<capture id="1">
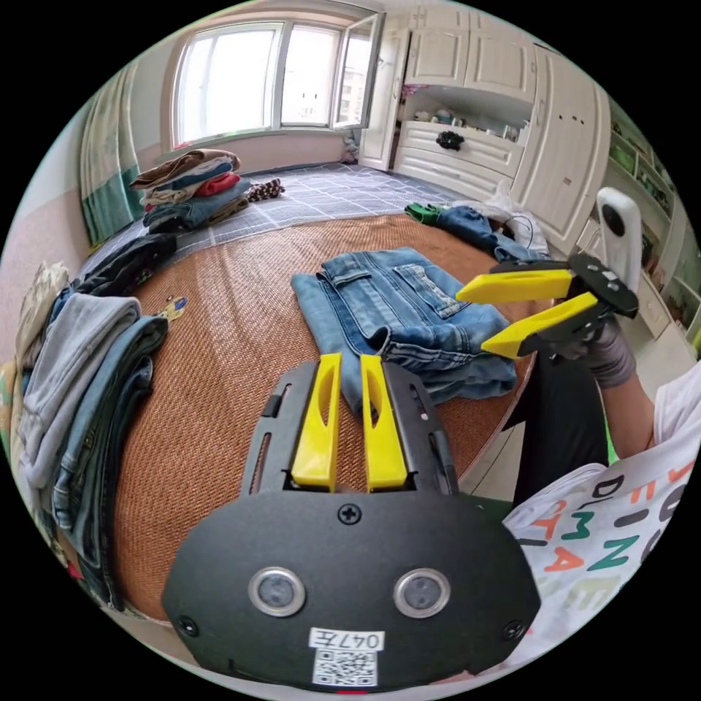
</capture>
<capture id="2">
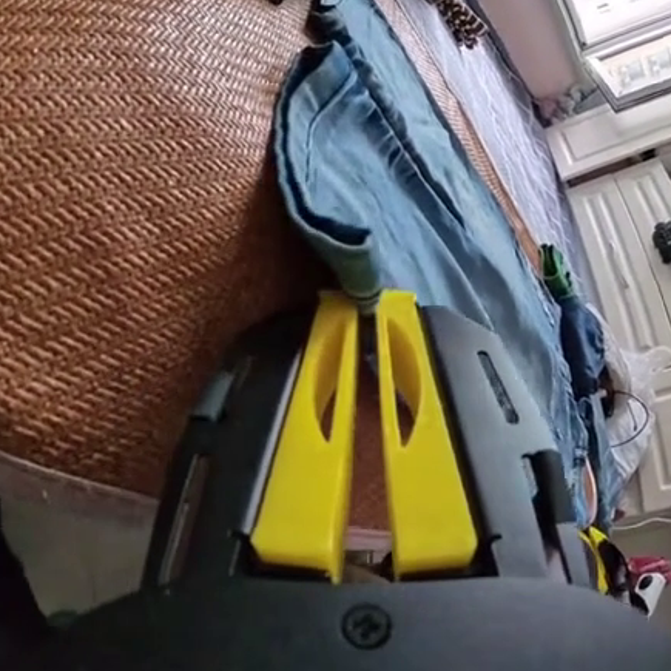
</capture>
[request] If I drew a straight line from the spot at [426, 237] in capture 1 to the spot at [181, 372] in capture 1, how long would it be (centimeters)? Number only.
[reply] 74.5
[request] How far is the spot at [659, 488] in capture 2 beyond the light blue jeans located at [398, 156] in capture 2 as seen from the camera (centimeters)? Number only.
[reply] 98.4
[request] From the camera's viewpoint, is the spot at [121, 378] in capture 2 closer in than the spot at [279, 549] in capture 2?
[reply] no
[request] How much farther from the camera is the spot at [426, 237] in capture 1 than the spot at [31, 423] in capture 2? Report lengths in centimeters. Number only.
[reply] 49.1
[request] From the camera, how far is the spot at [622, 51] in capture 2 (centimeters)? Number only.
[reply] 195.8
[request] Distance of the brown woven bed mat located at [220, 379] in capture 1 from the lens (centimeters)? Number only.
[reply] 22.4
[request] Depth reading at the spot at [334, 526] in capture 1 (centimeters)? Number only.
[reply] 4.3
